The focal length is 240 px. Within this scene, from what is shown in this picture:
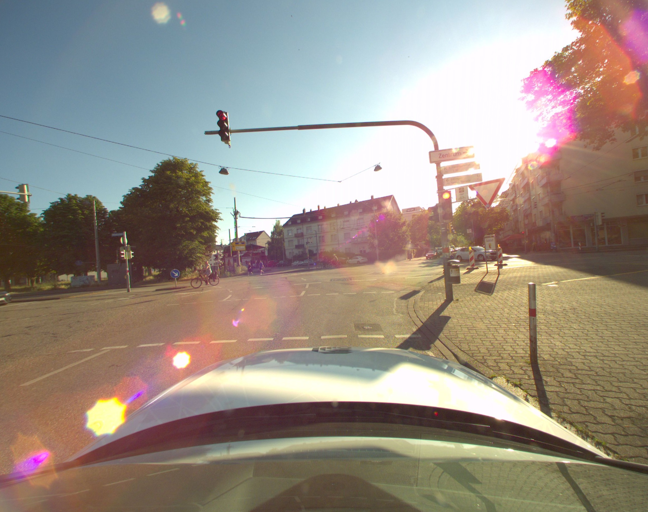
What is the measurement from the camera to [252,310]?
723 cm

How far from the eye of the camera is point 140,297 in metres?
13.1

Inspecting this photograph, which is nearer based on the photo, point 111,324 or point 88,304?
point 111,324

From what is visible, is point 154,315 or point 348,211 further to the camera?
point 348,211

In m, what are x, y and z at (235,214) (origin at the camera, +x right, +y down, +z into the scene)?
(-12.71, -5.38, 33.18)

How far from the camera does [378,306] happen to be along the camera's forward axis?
275 inches

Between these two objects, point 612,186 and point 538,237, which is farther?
point 538,237

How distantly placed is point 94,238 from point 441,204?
46900mm

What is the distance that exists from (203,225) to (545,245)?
46.6m

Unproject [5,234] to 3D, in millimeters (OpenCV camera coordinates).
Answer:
(-44332, -2768, 33315)

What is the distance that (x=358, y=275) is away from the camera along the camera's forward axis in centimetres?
1603

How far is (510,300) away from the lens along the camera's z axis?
6.11 metres

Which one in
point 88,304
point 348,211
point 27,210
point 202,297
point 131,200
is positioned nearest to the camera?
point 202,297

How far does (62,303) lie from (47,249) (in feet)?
106

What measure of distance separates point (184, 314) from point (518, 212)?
228ft

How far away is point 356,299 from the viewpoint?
26.4 ft

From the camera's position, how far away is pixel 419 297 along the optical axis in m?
7.85

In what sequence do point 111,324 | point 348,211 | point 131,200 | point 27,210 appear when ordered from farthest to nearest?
1. point 348,211
2. point 27,210
3. point 131,200
4. point 111,324

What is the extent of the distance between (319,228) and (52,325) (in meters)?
72.5

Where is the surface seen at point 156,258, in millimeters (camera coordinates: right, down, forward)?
(-23363, 490, 32906)

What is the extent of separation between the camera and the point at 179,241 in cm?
3078

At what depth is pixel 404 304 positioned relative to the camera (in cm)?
706

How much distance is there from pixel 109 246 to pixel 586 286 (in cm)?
5389
